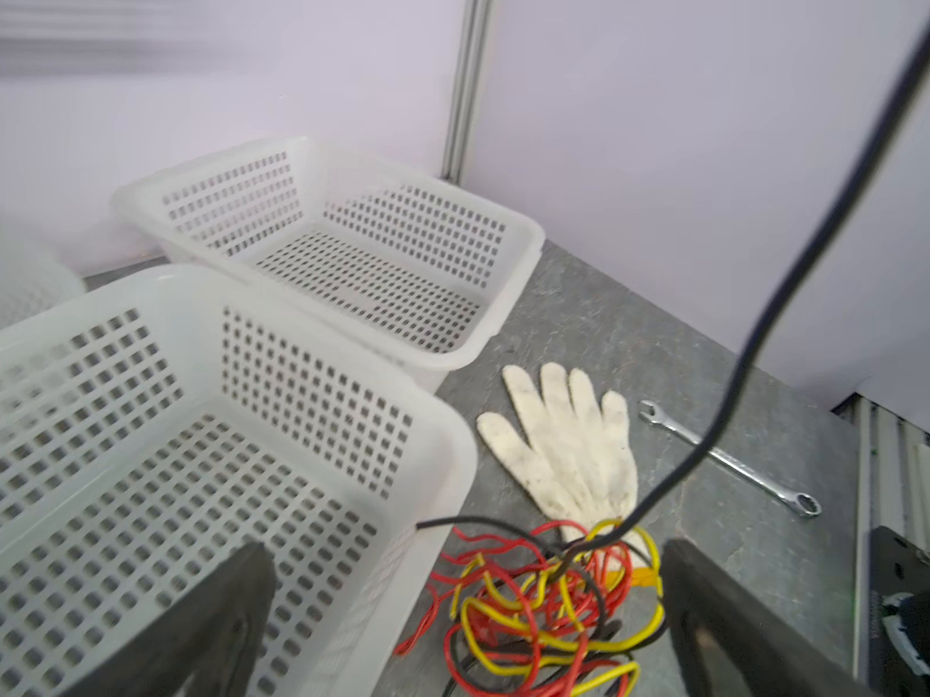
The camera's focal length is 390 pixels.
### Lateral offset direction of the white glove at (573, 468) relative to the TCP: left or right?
right

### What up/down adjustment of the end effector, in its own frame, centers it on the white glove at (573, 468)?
down 163 millimeters

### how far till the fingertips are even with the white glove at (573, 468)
203 millimeters

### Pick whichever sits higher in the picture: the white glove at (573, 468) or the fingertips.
the white glove at (573, 468)

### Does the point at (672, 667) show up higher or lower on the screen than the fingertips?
lower

